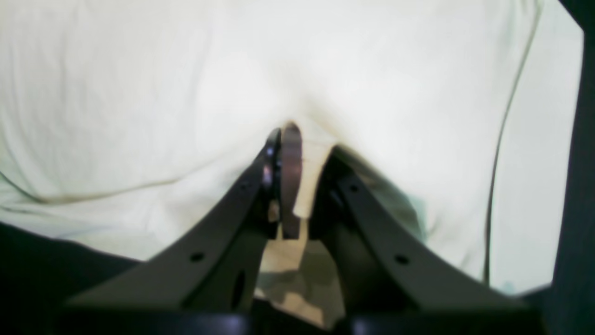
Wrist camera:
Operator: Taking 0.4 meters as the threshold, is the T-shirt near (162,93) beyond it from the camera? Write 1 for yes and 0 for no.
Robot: 0
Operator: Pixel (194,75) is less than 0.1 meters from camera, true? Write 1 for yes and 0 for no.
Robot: 0
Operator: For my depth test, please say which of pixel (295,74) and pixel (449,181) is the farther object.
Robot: pixel (295,74)
